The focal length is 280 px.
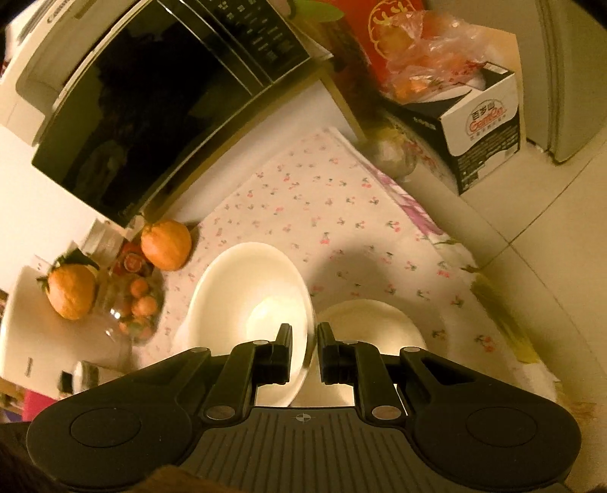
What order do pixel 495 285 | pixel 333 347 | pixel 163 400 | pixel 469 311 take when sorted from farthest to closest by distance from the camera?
1. pixel 495 285
2. pixel 469 311
3. pixel 333 347
4. pixel 163 400

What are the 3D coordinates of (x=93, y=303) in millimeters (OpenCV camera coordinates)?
(-355, 70, 379)

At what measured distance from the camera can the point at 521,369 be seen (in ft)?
0.539

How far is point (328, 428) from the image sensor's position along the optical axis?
53 mm

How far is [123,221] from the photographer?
17.23 inches

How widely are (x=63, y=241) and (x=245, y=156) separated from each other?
1.568 feet

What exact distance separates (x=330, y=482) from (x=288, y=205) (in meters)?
0.393

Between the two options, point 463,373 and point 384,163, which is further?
point 384,163

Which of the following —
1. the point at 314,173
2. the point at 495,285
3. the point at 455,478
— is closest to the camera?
the point at 455,478

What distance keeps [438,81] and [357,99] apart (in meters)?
0.300

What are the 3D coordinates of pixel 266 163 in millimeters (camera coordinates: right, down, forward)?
(-69, -180, 497)

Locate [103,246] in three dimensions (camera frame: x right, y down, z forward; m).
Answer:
(-0.379, -0.029, 0.438)

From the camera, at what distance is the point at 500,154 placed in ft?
1.708

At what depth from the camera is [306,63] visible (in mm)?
413

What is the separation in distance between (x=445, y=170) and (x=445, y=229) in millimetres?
136

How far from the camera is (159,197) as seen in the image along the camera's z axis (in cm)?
51.1

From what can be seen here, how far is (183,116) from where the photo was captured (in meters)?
0.355

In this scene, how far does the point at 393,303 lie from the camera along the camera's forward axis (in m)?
0.257

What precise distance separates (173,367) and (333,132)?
45.0 centimetres

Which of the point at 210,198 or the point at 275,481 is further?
the point at 210,198

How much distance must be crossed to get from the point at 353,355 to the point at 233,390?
4.6cm

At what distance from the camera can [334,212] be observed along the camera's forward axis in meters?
0.351

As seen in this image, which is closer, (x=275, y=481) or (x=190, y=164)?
(x=275, y=481)
